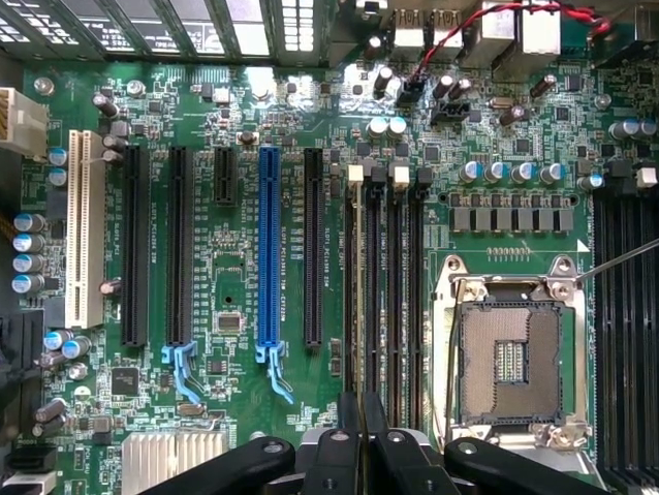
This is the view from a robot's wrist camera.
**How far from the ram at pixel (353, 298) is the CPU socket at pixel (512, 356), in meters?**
0.083

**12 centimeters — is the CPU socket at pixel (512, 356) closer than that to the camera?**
no

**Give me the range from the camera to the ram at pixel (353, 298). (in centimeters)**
19.5

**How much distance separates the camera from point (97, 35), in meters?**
0.176

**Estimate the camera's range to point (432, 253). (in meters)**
0.199

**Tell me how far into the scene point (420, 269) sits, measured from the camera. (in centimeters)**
19.6

